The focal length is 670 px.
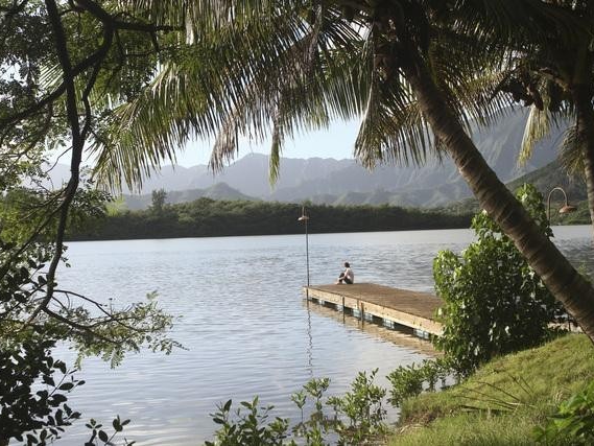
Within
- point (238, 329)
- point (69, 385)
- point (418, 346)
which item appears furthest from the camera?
point (238, 329)

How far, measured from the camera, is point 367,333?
17.8m

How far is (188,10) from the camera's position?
18.3ft

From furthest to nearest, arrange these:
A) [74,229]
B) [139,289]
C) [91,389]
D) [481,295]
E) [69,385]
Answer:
[139,289] → [91,389] → [481,295] → [74,229] → [69,385]

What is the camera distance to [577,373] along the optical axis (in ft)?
22.6

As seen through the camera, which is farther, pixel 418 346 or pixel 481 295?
pixel 418 346

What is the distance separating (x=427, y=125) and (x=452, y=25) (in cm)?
207

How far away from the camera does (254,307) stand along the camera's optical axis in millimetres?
23668

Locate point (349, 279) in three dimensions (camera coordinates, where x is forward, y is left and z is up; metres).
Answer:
(25.00, -1.95, -2.11)

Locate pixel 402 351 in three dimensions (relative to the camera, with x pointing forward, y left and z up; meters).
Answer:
(14.87, -2.34, -2.85)

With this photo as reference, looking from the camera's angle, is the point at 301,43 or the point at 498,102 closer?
the point at 301,43

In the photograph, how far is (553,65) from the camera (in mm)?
6568

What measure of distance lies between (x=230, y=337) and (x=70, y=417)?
14.5m

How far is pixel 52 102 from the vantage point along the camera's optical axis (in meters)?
5.00

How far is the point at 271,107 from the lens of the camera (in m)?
7.44

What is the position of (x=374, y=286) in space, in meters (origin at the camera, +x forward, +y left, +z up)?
(23.66, -2.73, -2.25)

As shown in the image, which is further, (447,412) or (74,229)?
(447,412)

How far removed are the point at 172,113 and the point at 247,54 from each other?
98cm

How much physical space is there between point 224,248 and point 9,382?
71521 millimetres

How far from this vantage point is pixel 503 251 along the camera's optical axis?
364 inches

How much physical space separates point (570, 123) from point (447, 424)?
309 inches

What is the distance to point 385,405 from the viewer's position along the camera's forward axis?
968cm

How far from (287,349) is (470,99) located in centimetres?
790
